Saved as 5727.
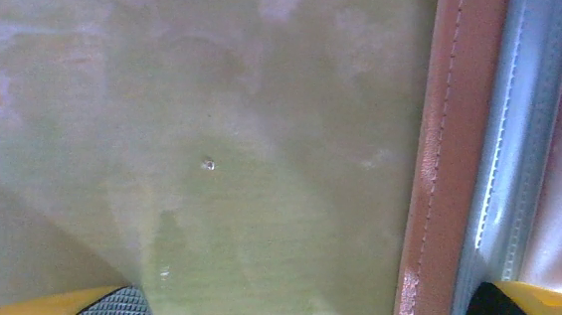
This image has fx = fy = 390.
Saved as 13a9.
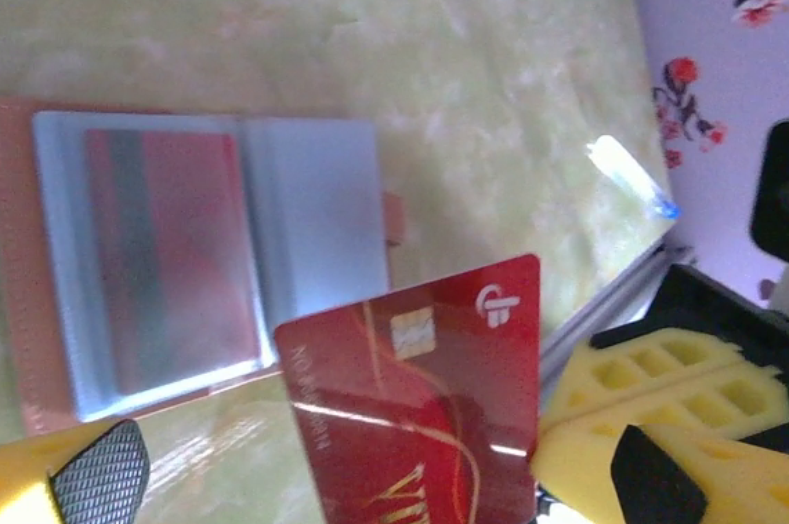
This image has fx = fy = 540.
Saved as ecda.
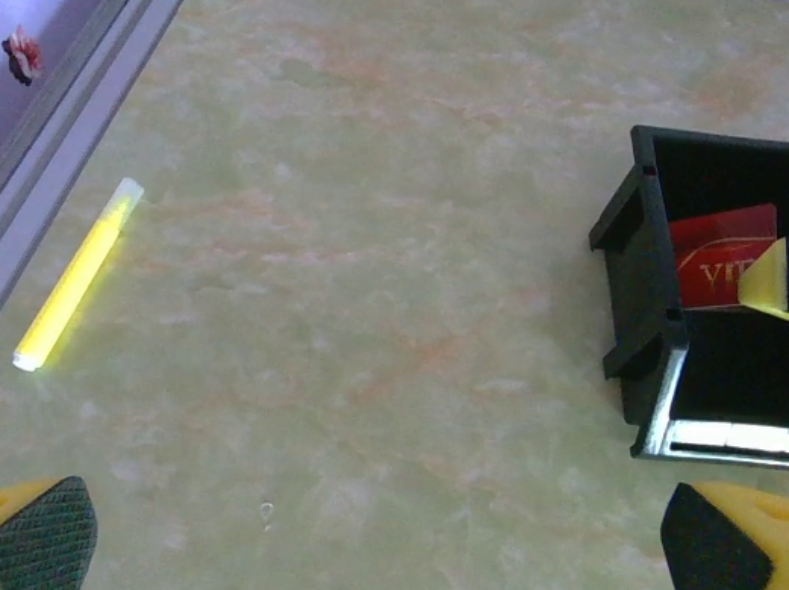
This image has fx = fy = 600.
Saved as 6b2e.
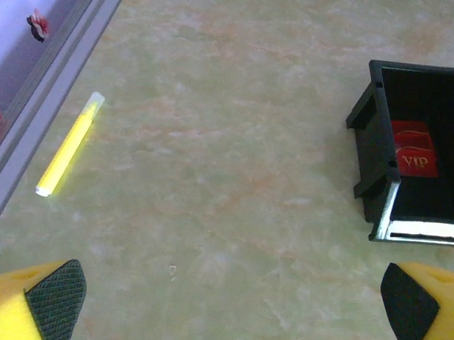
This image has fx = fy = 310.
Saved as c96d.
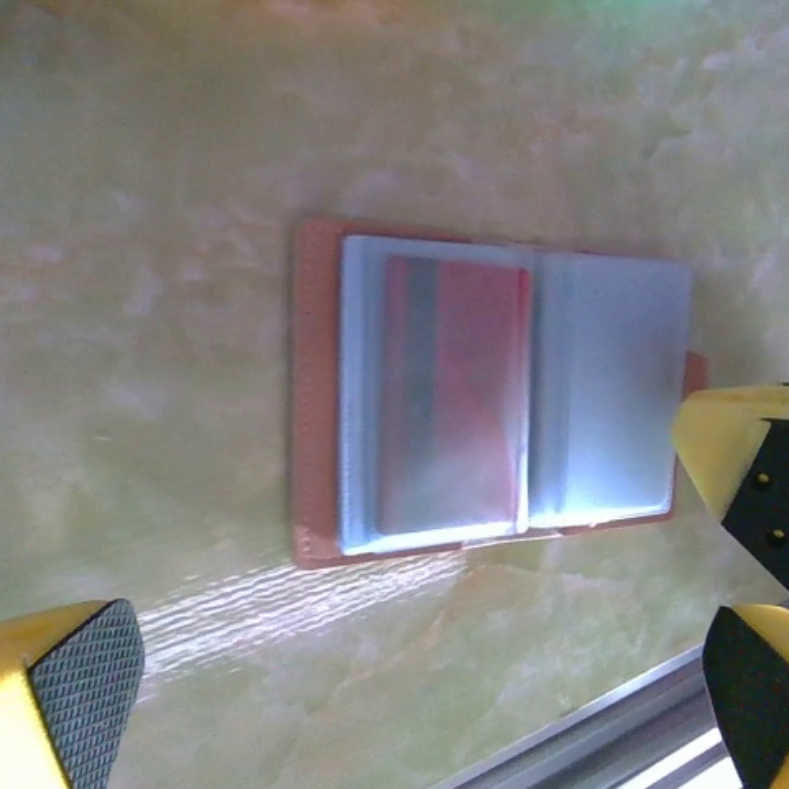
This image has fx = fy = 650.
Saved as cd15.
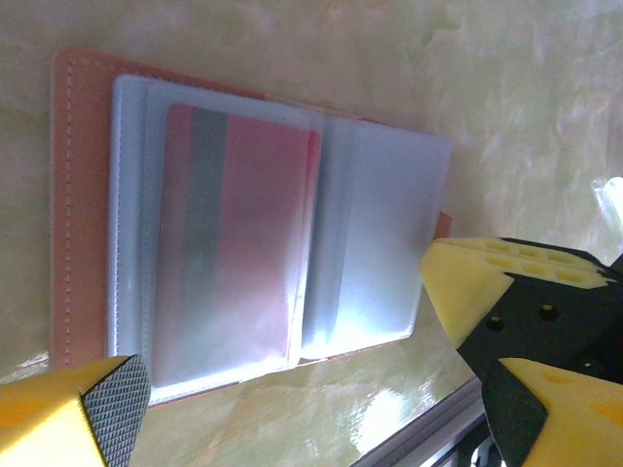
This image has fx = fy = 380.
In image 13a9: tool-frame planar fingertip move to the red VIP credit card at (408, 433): right 0.6 centimetres and down 2.0 centimetres
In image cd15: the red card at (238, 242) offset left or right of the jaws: left 2.6 centimetres
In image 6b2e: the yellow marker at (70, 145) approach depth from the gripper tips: 23.3 centimetres
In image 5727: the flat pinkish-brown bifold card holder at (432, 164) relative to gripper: right 2.8 centimetres, up 2.8 centimetres and forward 0.7 centimetres
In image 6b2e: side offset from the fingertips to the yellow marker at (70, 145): left 18.1 centimetres
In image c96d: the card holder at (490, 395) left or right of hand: right
